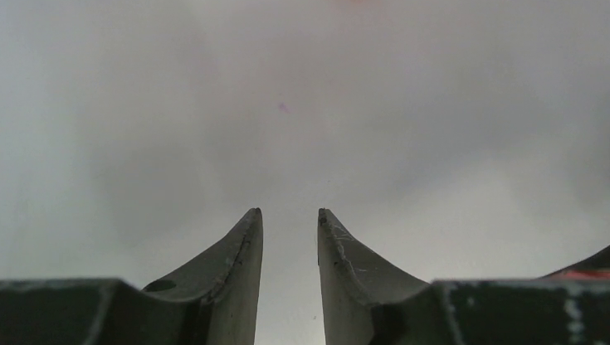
depth from camera for the spot at column 118, row 109
Reply in plain English.
Answer:
The camera is 28.8 centimeters from the spot at column 118, row 109.
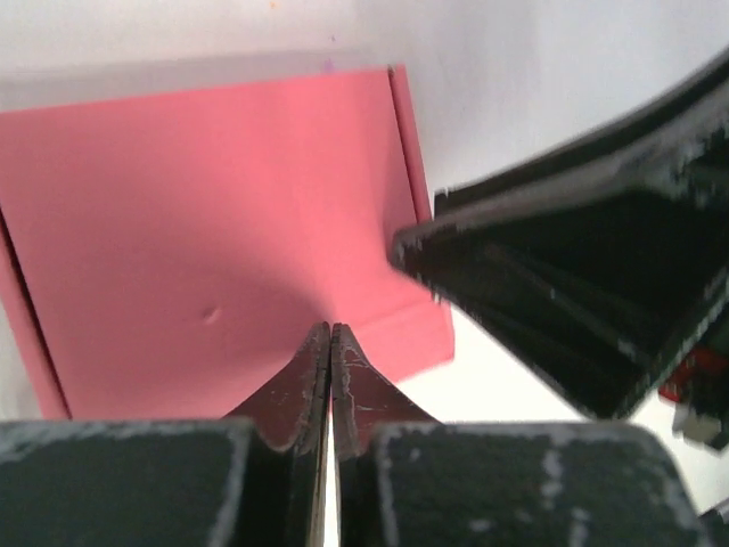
depth from camera for the spot at column 74, row 411
Reply in plain English.
Answer:
The camera is 11.8 centimeters from the spot at column 74, row 411.
